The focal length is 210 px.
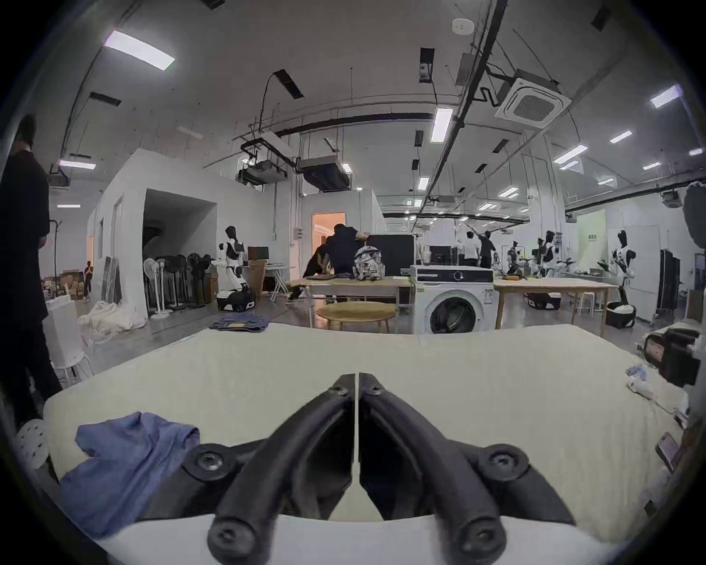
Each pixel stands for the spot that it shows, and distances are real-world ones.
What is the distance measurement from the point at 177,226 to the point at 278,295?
370.5 cm

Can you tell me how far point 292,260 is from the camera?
6.268 meters

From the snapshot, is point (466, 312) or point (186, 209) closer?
point (466, 312)

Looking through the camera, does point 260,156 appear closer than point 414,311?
No

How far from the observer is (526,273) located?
5.061 m

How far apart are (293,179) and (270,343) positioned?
6455 millimetres

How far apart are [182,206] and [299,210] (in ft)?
11.998

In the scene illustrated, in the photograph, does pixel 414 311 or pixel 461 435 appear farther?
pixel 414 311

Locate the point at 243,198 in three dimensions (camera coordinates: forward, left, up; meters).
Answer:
(5.025, 3.061, 2.376)

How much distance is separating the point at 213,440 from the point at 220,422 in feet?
0.183

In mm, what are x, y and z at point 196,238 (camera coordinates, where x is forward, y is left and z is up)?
(4321, 4033, 1138)

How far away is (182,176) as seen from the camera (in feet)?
9.927

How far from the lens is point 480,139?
5.386 meters

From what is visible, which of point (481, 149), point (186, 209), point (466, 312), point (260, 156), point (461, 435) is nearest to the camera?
point (461, 435)

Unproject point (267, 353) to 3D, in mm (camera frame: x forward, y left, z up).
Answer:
(699, 316, -257)

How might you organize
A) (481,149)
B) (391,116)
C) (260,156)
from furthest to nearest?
(481,149) → (260,156) → (391,116)

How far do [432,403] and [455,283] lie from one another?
1075 millimetres

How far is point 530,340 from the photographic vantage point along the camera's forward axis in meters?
0.704

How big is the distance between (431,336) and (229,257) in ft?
11.995

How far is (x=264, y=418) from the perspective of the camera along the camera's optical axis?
376mm

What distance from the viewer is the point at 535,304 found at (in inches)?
122.84

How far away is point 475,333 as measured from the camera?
887 mm

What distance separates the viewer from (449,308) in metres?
1.430
